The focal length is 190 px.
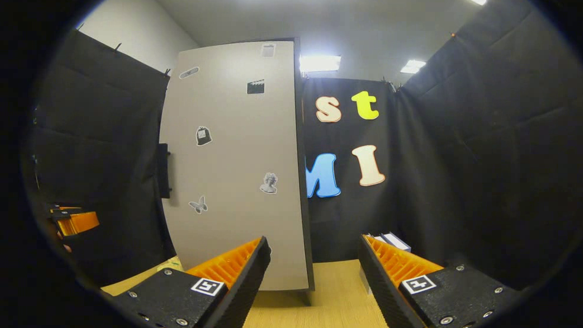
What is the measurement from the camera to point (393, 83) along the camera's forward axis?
1264 mm

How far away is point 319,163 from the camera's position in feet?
3.592

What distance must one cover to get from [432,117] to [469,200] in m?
0.554

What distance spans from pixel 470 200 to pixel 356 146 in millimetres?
761

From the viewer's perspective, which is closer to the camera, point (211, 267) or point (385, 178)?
point (211, 267)

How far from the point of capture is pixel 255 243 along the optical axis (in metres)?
0.142

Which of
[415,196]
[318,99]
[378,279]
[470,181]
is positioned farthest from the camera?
[318,99]

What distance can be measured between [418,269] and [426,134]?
1.092 metres

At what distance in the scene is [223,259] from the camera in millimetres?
108

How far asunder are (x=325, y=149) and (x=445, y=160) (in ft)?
2.276

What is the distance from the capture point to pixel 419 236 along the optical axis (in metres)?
0.791

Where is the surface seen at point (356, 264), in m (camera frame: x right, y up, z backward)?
(0.284, -0.536, -0.730)

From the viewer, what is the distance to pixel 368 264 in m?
0.111

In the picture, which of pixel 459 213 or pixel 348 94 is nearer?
pixel 459 213

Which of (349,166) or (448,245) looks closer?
(448,245)

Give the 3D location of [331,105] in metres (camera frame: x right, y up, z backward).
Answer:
(0.271, 0.459, -1.226)

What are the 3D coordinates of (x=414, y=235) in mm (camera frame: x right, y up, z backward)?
(674, -472, -831)

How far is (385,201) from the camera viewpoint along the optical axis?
0.997 metres

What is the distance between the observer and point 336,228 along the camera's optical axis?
97.5 centimetres

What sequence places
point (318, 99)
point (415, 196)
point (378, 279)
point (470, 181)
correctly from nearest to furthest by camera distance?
1. point (378, 279)
2. point (470, 181)
3. point (415, 196)
4. point (318, 99)

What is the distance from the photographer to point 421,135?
0.920m

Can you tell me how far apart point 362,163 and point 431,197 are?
0.479 metres
